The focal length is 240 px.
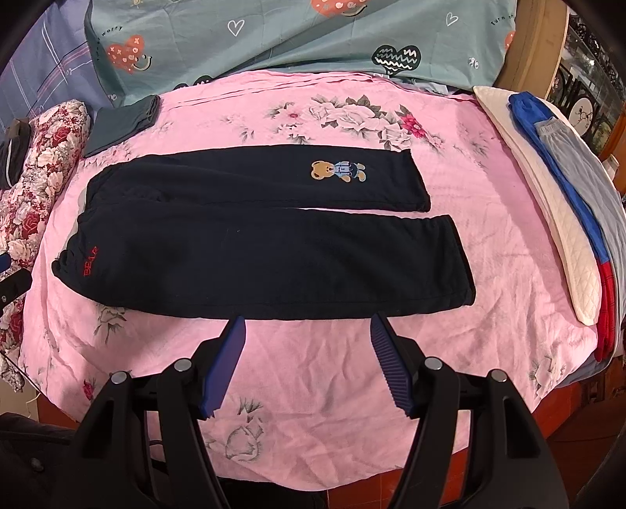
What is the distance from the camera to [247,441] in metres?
0.170

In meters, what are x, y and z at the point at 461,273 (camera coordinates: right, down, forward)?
(0.174, 0.020, 0.237)

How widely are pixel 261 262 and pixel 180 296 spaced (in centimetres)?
10.6

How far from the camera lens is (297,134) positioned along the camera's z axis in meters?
0.389

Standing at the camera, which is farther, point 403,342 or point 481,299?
point 481,299

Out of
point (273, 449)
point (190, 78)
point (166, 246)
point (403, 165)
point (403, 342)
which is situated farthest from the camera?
point (190, 78)

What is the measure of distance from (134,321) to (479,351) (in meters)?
0.414

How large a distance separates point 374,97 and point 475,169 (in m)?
0.276

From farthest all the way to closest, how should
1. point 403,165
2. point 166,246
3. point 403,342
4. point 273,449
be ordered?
point 403,165 → point 166,246 → point 273,449 → point 403,342

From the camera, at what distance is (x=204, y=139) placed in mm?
396

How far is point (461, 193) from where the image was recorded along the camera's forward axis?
0.344 meters

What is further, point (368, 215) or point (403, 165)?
point (403, 165)

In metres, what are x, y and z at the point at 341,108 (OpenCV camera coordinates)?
(0.065, -0.303, 0.428)

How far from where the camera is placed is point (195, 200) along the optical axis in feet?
1.020

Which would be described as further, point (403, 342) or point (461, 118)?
point (461, 118)

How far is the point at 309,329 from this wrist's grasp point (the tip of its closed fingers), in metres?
0.112

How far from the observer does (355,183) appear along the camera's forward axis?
326 millimetres

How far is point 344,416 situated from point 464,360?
0.462 feet

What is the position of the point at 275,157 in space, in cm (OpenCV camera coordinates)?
(-5.4, -15.6, 35.7)

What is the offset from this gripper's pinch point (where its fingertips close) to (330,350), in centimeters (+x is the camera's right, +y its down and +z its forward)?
(1.9, 5.6, 9.4)

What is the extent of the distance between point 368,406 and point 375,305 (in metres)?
0.104

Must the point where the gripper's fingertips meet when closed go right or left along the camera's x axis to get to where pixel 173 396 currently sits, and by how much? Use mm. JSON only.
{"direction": "left", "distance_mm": 43}

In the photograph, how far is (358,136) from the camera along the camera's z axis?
38.6 centimetres

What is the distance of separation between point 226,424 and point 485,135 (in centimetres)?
77.0

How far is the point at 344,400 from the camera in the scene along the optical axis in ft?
0.639

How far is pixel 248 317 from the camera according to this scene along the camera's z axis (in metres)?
0.240

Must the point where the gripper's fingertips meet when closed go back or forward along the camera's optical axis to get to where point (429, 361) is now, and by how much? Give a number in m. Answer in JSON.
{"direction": "back", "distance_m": 0.056}
